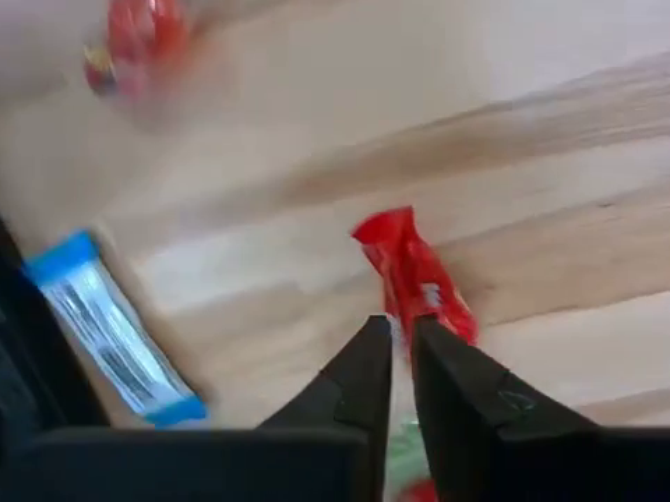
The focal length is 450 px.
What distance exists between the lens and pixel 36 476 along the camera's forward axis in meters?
0.04

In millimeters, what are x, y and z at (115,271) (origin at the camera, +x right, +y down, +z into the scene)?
(-95, 9, 202)

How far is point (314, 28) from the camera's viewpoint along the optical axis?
0.16 m

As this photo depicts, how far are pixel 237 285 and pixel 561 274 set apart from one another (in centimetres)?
13.3

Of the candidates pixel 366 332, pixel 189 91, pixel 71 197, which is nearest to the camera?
pixel 366 332

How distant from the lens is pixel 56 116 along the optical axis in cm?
18.3

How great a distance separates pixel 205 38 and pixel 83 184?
79 millimetres

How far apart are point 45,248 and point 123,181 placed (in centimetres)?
5.1

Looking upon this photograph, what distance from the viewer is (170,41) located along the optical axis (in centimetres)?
16.8

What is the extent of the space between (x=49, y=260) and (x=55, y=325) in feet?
0.11

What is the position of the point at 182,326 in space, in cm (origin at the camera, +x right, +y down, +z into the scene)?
(-6.8, 3.4, 20.5)

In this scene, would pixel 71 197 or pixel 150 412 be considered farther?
pixel 150 412

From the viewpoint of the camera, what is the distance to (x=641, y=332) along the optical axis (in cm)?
17.6

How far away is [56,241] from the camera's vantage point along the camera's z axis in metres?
0.20

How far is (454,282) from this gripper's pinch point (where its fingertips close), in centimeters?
7.9

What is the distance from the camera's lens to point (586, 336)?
0.18 meters

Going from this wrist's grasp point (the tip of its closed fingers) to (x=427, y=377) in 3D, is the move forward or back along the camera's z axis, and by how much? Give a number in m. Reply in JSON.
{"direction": "back", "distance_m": 0.024}

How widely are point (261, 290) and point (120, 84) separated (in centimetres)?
9.6

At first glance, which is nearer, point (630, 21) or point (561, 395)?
point (630, 21)

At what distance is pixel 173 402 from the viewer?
212 mm

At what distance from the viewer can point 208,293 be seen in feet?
0.65

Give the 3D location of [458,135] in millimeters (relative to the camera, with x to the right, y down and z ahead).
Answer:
(45, -42, 163)

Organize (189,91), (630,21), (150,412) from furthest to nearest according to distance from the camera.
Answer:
(150,412) → (189,91) → (630,21)

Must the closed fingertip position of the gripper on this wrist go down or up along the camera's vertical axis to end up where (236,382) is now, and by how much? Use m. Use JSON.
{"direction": "down", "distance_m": 0.041}

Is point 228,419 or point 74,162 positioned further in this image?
point 228,419

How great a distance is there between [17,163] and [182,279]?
0.266 feet

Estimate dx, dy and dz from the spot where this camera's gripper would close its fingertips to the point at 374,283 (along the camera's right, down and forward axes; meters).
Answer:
(0.000, -0.007, 0.077)
